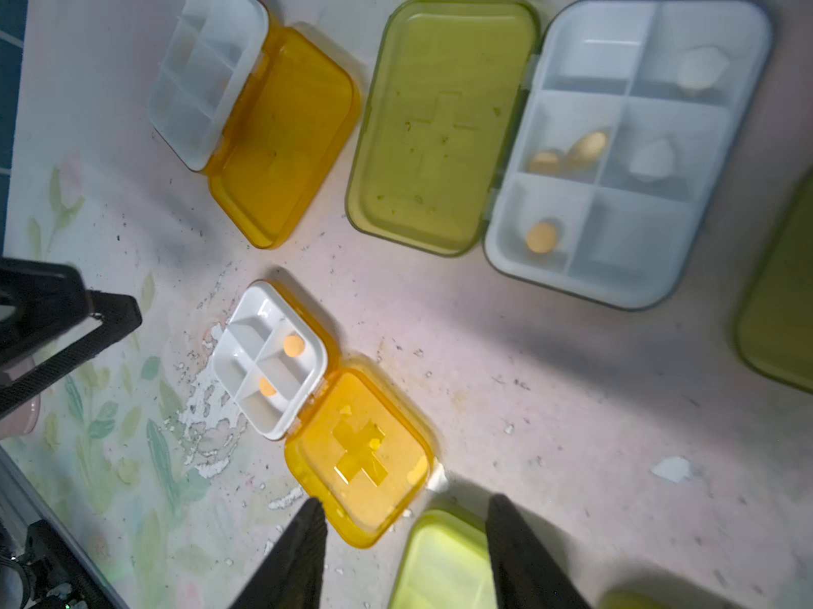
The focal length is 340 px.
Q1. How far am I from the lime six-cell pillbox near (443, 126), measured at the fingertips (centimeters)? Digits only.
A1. 15.0

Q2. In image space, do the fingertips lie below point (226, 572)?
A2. no

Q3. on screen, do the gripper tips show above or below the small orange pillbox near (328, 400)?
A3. below

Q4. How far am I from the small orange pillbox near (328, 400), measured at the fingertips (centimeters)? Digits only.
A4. 10.0

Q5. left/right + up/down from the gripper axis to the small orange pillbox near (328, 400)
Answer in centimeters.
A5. left: 3.8, down: 3.6

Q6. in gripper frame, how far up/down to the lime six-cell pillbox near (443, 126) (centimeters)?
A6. up: 8.9

